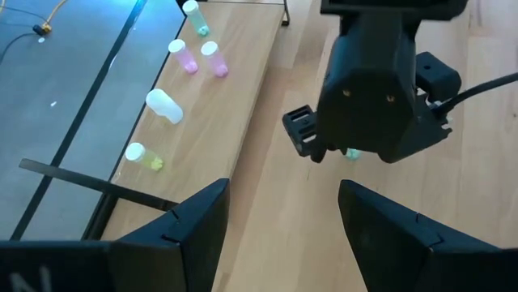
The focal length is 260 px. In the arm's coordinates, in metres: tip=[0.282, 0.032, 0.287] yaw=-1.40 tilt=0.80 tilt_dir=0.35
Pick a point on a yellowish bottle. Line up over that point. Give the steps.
Yellowish bottle: pixel (143, 156)
Where the gripper would land: (305, 248)
Error right in the picture: about -0.219 m
Error up in the picture: about 0.118 m
Picture right, in the arm's axes = (cos(yaw), sin(yaw)) = (cos(-1.40), sin(-1.40)) = (0.170, -0.985)
Picture up, in the arm's axes = (-sin(yaw), cos(yaw)) = (0.985, 0.170)
Move = error right * picture right + error up * picture up = -0.219 * (0.170, -0.985) + 0.118 * (0.985, 0.170) = (0.079, 0.236) m
Target = tip + move = (0.282, 0.032) + (0.079, 0.236) = (0.361, 0.268) m
Distance to move = sqrt(0.079^2 + 0.236^2) = 0.249 m
Lined up already (within 0.02 m)? 0.249 >= 0.02, so no
